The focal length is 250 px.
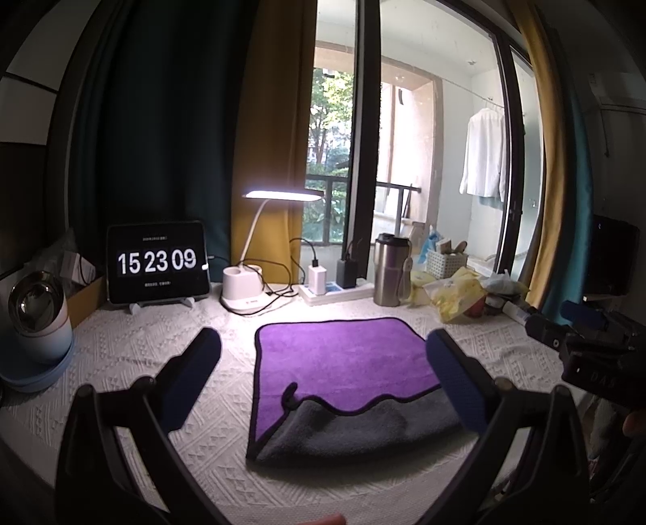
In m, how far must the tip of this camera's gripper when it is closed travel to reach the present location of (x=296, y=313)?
0.396

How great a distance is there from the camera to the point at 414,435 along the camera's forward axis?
0.203 m

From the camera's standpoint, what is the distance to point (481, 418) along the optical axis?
59 millimetres

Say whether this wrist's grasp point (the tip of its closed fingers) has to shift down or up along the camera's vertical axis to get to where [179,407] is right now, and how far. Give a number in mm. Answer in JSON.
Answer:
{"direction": "down", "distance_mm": 18}

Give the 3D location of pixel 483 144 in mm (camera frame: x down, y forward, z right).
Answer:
(-932, 1504, 1299)

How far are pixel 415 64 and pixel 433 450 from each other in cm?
269.7

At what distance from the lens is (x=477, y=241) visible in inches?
89.04

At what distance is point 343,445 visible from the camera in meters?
0.191

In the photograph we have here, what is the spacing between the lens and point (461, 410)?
0.233ft

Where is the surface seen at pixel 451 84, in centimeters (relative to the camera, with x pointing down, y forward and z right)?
(-185.4, 182.6, 136.4)

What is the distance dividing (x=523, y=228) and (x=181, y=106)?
1.894m

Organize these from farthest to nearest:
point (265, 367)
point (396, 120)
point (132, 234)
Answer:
point (396, 120)
point (132, 234)
point (265, 367)

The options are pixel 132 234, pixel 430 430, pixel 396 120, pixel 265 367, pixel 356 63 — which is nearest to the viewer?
pixel 430 430

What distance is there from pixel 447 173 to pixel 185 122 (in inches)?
95.73

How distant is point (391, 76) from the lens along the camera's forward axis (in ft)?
5.316

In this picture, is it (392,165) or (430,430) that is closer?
(430,430)

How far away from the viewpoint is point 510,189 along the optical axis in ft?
2.904

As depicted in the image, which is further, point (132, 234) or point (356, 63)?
point (356, 63)

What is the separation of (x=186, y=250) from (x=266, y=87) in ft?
1.328

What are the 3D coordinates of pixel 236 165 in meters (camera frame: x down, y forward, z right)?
(-0.211, 0.494, -0.184)

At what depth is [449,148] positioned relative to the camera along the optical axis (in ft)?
6.812

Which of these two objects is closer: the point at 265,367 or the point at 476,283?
the point at 265,367

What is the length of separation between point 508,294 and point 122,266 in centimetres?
93.9

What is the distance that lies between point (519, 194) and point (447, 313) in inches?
35.82

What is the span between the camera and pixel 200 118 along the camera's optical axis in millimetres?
435

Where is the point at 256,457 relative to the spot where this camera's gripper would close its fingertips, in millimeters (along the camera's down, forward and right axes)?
(156, 48, -62)

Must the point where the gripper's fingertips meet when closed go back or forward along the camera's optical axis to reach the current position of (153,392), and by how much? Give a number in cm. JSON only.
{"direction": "back", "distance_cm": 7.1}
